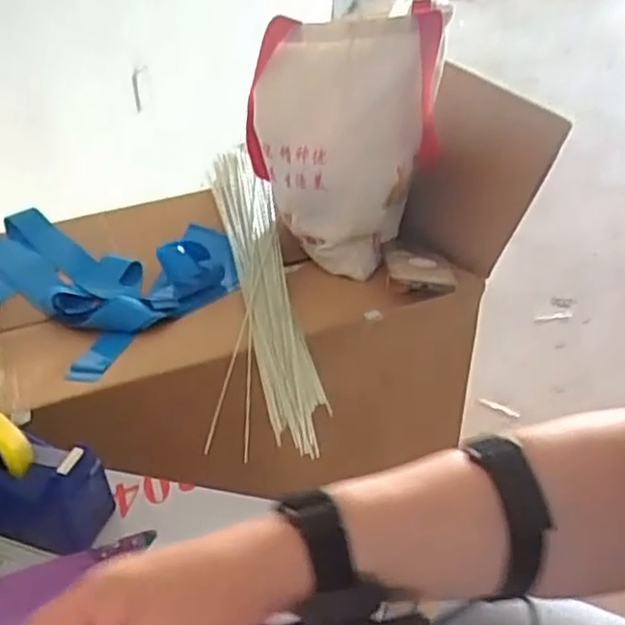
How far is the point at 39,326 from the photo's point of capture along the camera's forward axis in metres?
0.917

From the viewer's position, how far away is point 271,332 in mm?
855

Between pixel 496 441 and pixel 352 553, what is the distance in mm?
103

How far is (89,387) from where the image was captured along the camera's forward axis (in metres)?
0.786

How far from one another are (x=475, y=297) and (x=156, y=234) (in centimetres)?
50.3

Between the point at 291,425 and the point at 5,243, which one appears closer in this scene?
the point at 291,425

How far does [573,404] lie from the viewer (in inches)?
60.87

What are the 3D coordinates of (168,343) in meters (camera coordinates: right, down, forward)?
(-0.165, 0.036, 0.855)

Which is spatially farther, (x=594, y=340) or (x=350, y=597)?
(x=594, y=340)

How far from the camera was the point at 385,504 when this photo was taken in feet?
1.228

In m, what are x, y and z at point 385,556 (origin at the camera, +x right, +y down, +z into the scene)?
(0.036, 0.120, 0.368)

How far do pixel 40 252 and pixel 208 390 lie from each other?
0.346 meters

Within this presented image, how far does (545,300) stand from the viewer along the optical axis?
1692 millimetres

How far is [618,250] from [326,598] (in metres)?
1.694

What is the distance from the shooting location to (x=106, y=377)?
79.6 centimetres

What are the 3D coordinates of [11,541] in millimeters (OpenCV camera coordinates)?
(-280, 212, 676)

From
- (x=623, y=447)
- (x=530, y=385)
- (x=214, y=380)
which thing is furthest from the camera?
(x=530, y=385)

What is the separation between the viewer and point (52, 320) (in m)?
0.914

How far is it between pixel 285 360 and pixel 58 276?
358 mm

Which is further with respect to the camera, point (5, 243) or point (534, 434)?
point (5, 243)

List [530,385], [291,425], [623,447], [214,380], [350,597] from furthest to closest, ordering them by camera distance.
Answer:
1. [530,385]
2. [214,380]
3. [291,425]
4. [623,447]
5. [350,597]

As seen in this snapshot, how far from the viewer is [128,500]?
72.8cm
